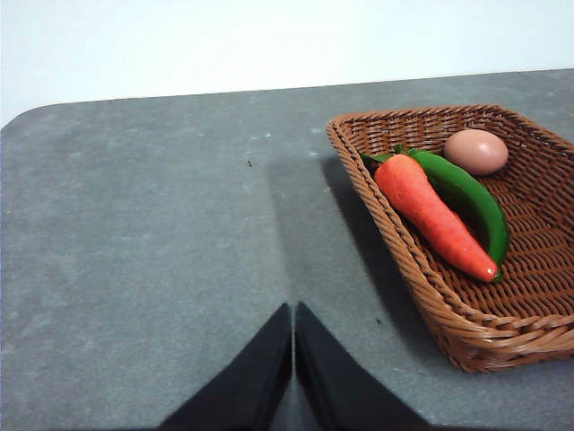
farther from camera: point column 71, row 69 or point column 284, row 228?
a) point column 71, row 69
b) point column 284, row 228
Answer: a) point column 71, row 69
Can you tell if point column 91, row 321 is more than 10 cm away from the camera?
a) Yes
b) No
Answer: a) Yes
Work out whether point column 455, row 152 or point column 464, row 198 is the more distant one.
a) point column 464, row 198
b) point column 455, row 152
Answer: b) point column 455, row 152
